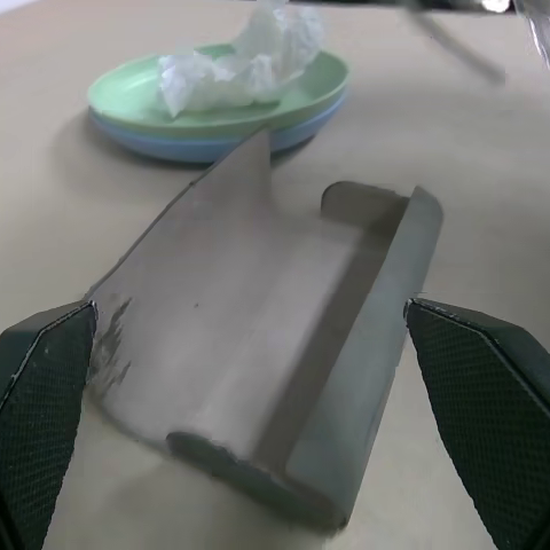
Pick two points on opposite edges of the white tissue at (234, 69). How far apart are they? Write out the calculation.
Real span ≈ 12.3 cm
Endpoints: (168, 108), (320, 20)
Span in the image = sqrt((320 - 168)^2 + (108 - 20)^2) = 176 px
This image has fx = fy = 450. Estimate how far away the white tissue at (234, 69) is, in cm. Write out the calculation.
Depth = focal length * real span / span in the image = 450 * 12.3 / 176 = 31.4 cm
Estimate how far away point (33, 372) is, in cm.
7.0
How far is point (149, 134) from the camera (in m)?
0.263
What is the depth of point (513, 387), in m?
0.065
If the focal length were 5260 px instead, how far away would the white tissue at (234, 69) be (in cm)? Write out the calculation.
Depth = focal length * real span / span in the image = 5260 * 12.3 / 176 = 367.6 cm
